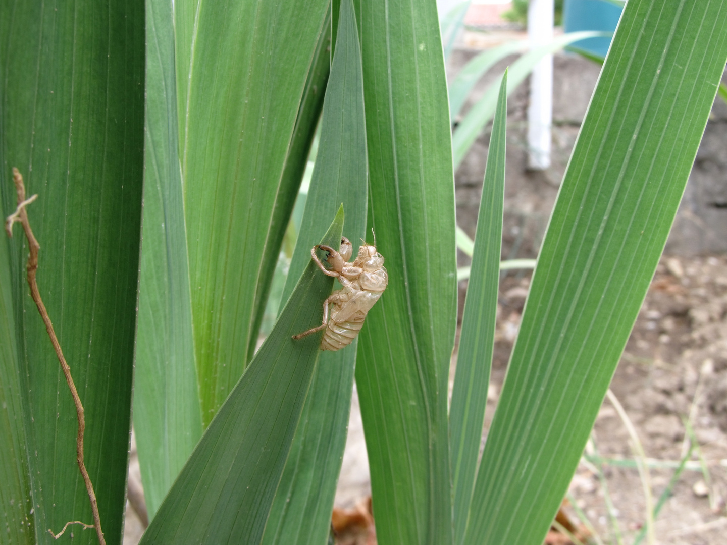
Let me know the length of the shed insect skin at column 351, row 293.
2.8cm
